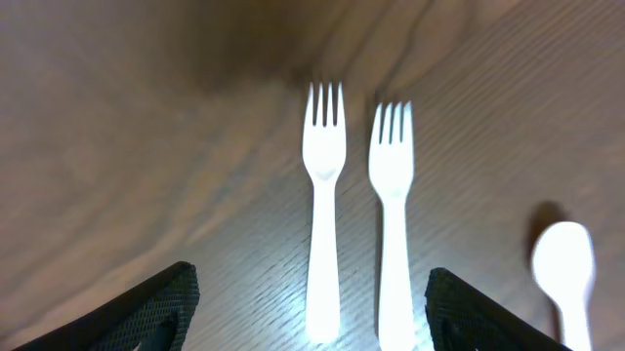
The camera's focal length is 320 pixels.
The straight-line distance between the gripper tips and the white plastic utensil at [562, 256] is 0.183 meters.
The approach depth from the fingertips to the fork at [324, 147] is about 0.106 meters.
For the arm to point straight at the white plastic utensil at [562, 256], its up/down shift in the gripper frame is 0.055 meters down.
